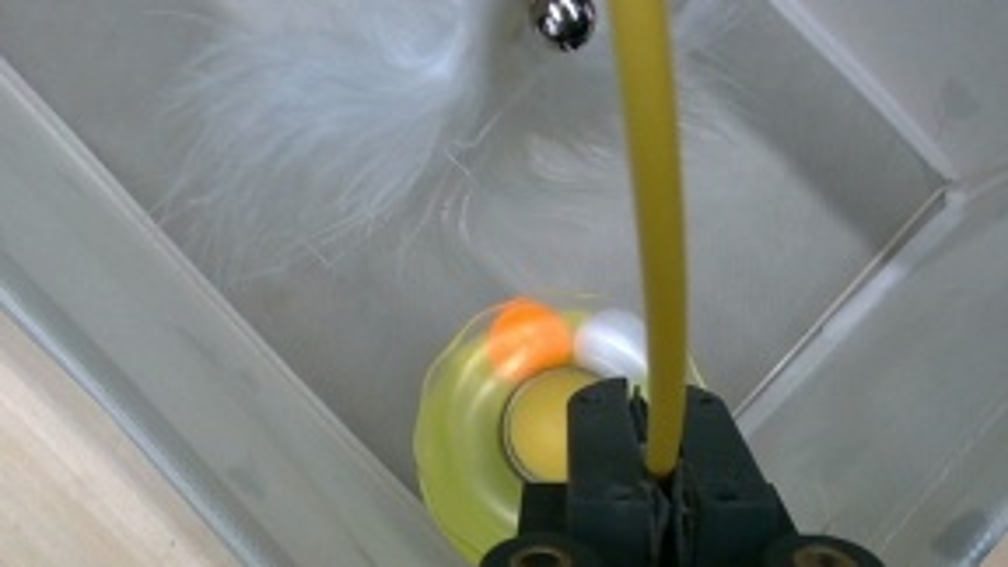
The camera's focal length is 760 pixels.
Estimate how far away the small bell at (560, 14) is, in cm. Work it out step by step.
Physical size ≈ 2.8 cm
Endpoints: (530, 14), (593, 14)
Size in the image = 593 − 530 = 63 px
Depth = focal length × physical size ÷ size in the image = 760 × 2.8 ÷ 63 = 33.8 cm
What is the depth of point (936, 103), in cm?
31.9
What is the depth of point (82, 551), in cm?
31.5
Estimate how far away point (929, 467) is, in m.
0.17
